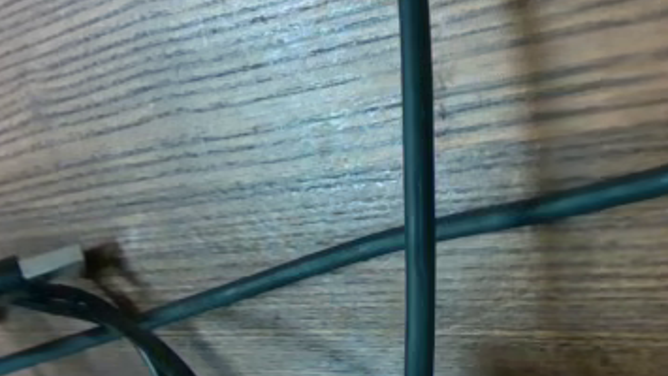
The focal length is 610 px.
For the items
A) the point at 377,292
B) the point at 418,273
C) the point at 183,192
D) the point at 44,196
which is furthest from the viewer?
the point at 44,196

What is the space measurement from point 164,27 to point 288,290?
0.194 feet

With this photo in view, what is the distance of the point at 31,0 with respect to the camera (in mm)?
150

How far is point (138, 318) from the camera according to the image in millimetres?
147

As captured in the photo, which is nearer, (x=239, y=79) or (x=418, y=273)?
(x=418, y=273)

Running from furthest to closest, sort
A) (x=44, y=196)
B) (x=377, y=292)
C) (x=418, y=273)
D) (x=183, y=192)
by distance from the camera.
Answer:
(x=44, y=196) > (x=183, y=192) > (x=377, y=292) > (x=418, y=273)

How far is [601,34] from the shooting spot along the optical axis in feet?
0.279

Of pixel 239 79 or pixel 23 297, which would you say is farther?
pixel 23 297

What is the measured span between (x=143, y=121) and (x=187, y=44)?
0.021 meters

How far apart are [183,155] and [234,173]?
14 mm

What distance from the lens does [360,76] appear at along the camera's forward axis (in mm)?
107

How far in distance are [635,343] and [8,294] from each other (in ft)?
0.443

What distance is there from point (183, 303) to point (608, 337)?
0.089 metres

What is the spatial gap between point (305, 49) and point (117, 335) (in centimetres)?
8.4

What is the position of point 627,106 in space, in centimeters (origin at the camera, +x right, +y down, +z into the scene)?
(4.3, -1.2, 8.4)

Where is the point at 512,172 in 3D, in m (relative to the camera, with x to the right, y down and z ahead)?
(0.029, -0.003, 0.095)

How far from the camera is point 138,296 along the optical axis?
146mm

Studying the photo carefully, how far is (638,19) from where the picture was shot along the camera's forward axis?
82mm

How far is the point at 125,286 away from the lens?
0.487 ft

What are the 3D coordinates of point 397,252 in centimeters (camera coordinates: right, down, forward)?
(1.2, 1.2, 10.9)

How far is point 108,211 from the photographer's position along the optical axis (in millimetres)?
147

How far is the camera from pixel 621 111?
85 mm

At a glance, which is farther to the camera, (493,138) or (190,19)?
(190,19)
